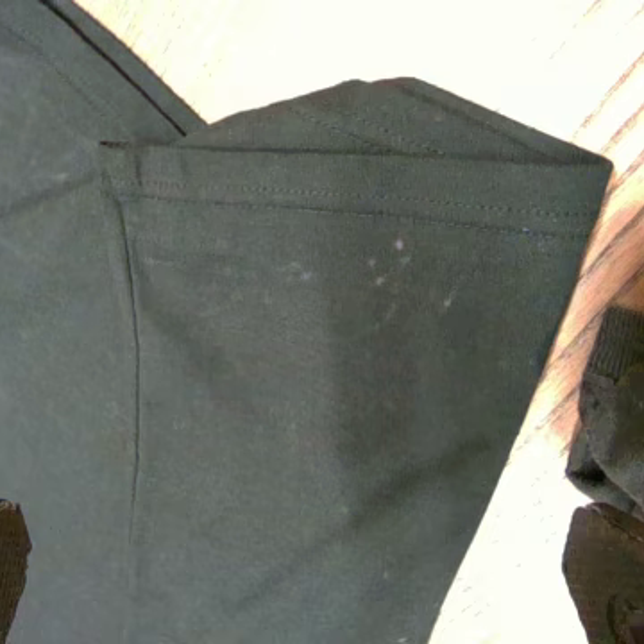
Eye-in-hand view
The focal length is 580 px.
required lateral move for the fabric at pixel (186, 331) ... left
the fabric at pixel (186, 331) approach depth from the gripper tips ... 133 mm
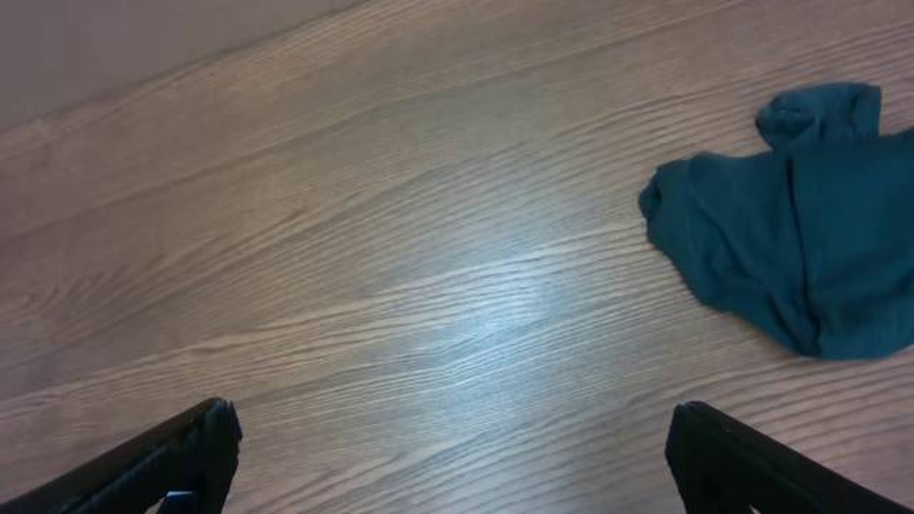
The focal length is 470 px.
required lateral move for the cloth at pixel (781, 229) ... right
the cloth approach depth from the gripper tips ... 320 mm
